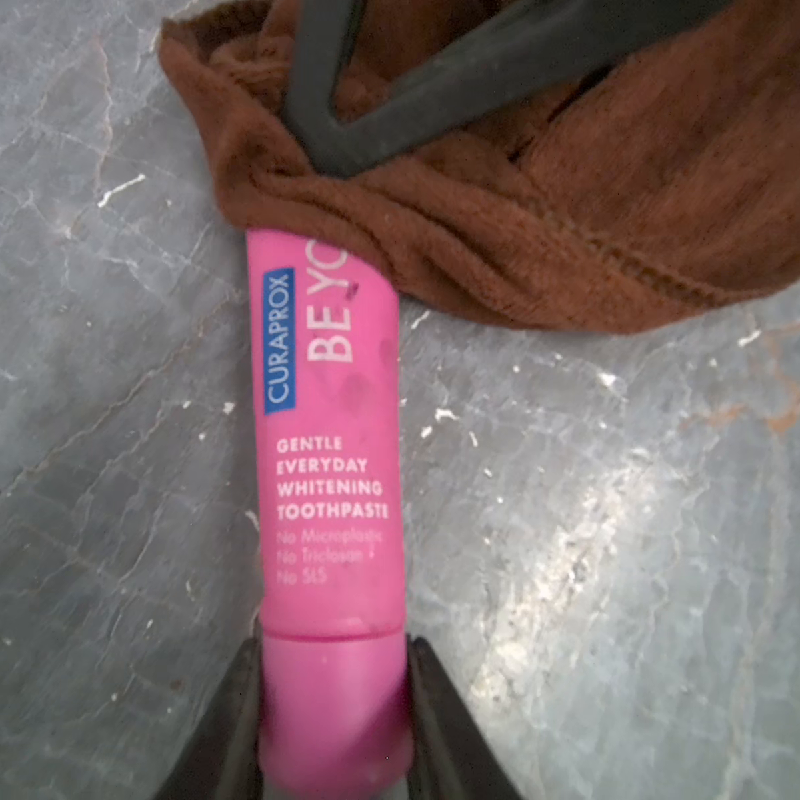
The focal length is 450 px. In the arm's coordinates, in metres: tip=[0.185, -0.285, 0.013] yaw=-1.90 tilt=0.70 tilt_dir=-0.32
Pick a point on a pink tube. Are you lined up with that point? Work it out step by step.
Pink tube: pixel (335, 745)
Going straight down, the gripper lands at: (334, 657)
Error right in the image ~ 0.000 m
Error up in the image ~ -0.006 m
Image right, in the arm's axes = (cos(yaw), sin(yaw)) = (cos(-1.90), sin(-1.90)) = (-0.323, -0.946)
Image up, in the arm's axes = (-sin(yaw), cos(yaw)) = (0.946, -0.323)
Move = error right * image right + error up * image up = 0.000 * (-0.323, -0.946) + (-0.006) * (0.946, -0.323) = (-0.006, 0.002) m
Goal = tip + move = (0.185, -0.285) + (-0.006, 0.002) = (0.179, -0.283) m
Length of the move = sqrt((-0.006)**2 + 0.002**2) = 0.006 m
Lined up (within 0.02 m)? 0.006 < 0.02, so yes
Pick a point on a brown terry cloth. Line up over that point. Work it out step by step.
Brown terry cloth: pixel (637, 201)
Going straight down, the gripper lands at: (334, 657)
Error right in the image ~ 0.077 m
Error up in the image ~ 0.099 m
Image right, in the arm's axes = (cos(yaw), sin(yaw)) = (cos(-1.90), sin(-1.90)) = (-0.323, -0.946)
Image up, in the arm's axes = (-sin(yaw), cos(yaw)) = (0.946, -0.323)
Move = error right * image right + error up * image up = 0.077 * (-0.323, -0.946) + 0.099 * (0.946, -0.323) = (0.069, -0.105) m
Goal = tip + move = (0.185, -0.285) + (0.069, -0.105) = (0.254, -0.390) m
Length of the move = sqrt(0.069**2 + (-0.105)**2) = 0.126 m
Lined up before the move (within 0.02 m)? 0.126 >= 0.02, so no
